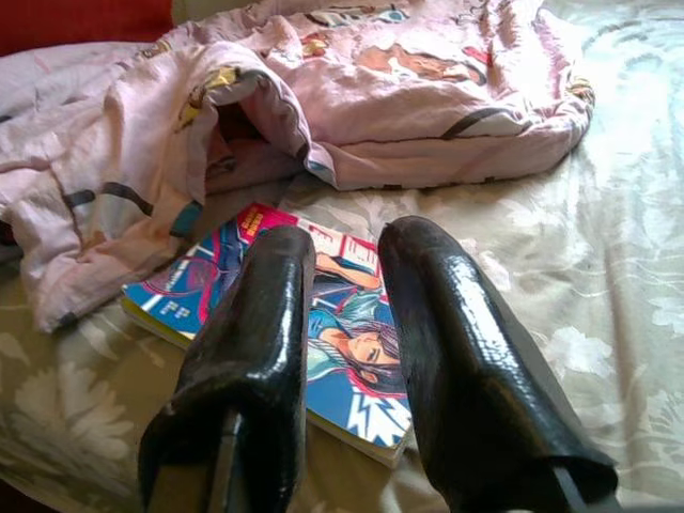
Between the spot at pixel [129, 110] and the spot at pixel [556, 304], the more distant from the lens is the spot at pixel [129, 110].
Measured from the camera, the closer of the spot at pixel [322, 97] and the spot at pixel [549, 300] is the spot at pixel [549, 300].
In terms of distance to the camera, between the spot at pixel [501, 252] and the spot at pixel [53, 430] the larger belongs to the spot at pixel [501, 252].
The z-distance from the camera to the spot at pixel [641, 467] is 0.228 m.
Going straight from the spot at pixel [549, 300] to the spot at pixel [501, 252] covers 0.057 m.
